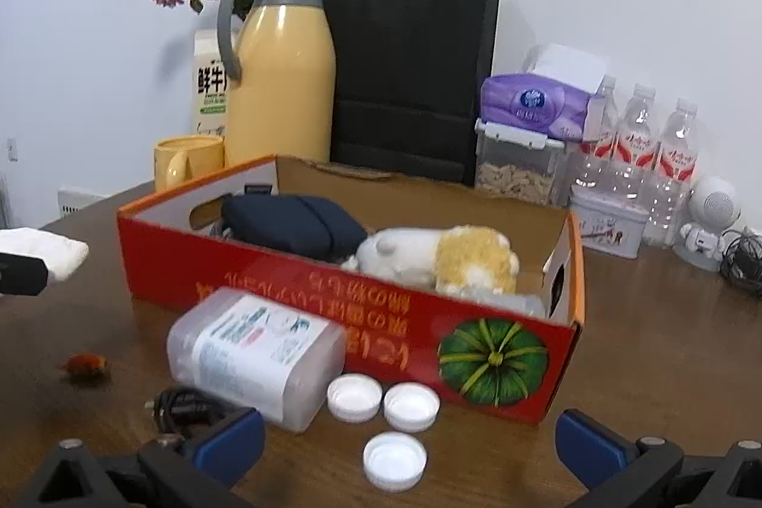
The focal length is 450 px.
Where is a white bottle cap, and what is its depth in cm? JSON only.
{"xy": [395, 460], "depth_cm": 20.6}
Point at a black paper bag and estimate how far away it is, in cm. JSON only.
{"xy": [411, 36], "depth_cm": 51.3}
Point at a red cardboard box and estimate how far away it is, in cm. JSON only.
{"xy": [489, 359], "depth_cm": 23.4}
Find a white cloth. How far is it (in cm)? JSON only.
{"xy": [61, 253], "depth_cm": 18.5}
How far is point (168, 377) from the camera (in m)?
0.243
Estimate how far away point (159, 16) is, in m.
0.703
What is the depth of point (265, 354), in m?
0.211
